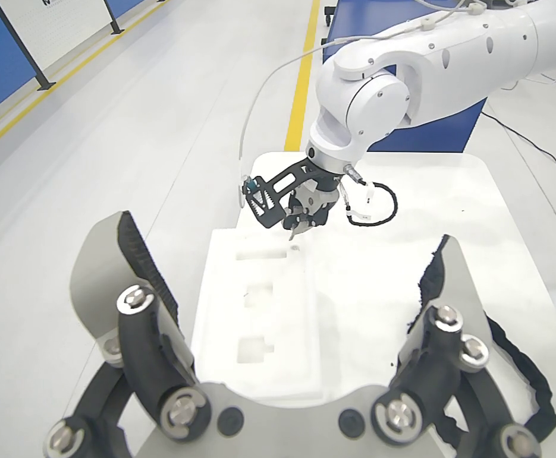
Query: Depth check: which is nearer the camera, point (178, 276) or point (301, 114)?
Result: point (178, 276)
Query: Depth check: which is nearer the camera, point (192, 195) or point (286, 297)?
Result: point (286, 297)
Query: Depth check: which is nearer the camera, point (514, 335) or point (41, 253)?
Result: point (514, 335)
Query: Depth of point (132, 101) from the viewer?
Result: about 7.7 ft
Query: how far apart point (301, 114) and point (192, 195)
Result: about 3.2 ft
